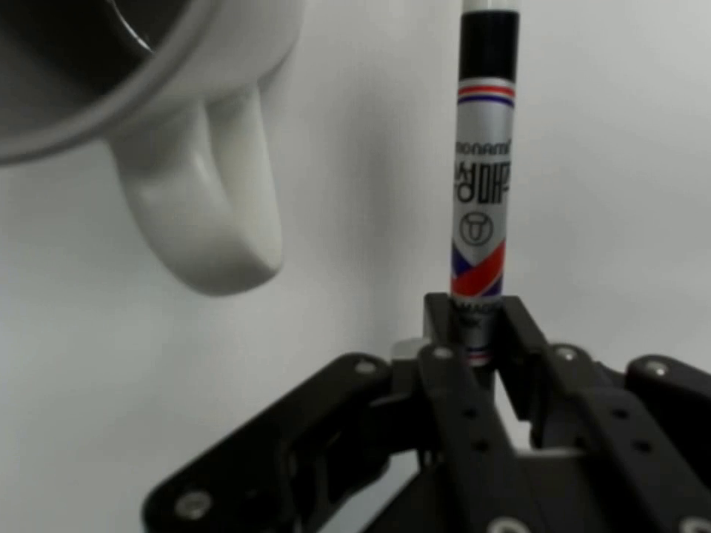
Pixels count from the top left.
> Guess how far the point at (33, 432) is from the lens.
23.8 centimetres from the camera.
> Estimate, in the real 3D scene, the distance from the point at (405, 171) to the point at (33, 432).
That's roughly 19.3 centimetres.
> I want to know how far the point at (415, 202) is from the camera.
The camera is 20.4 centimetres from the point at (415, 202).
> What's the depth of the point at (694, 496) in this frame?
7.3 centimetres or so.
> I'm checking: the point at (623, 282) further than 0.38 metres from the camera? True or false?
False.
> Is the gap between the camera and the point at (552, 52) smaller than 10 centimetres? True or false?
False.
